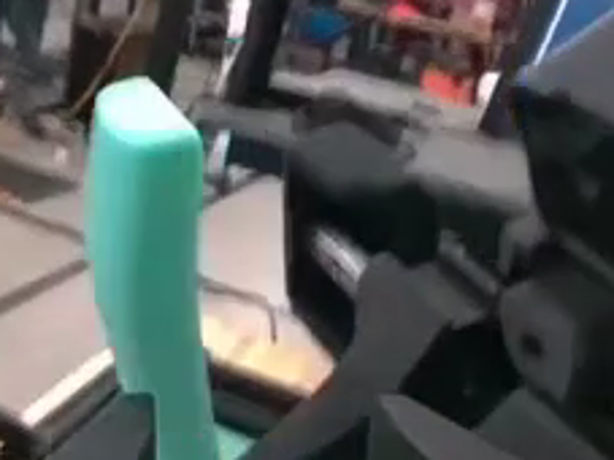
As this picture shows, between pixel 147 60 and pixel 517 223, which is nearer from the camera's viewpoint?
pixel 517 223

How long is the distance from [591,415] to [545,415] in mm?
16

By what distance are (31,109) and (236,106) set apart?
10.773ft

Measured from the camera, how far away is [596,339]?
0.177 meters

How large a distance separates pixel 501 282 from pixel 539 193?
2.5 cm

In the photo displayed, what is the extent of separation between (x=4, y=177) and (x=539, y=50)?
3.022 m

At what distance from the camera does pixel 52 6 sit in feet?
15.227

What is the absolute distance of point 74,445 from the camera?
86 millimetres

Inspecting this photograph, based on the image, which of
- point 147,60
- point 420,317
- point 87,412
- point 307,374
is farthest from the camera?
point 147,60

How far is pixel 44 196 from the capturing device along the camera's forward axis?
3.371 meters

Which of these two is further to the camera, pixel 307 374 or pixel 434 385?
pixel 307 374

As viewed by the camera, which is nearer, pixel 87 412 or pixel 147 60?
pixel 87 412

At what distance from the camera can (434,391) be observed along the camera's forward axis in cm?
18.9

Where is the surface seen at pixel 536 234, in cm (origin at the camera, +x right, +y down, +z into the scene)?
(4.7, 0.1, 19.2)

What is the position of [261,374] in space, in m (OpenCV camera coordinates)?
(-0.039, 0.119, 0.717)

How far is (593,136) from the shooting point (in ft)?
0.516

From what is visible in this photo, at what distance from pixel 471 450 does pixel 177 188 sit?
0.138ft

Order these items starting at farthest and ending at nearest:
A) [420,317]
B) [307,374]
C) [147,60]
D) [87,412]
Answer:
[147,60], [307,374], [87,412], [420,317]

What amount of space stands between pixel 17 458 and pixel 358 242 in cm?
38.7

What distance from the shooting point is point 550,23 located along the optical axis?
0.788 metres

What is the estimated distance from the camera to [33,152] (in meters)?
3.825

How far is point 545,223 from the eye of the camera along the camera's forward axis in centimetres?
18.9

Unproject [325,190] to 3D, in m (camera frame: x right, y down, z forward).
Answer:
(0.004, -0.010, 0.224)
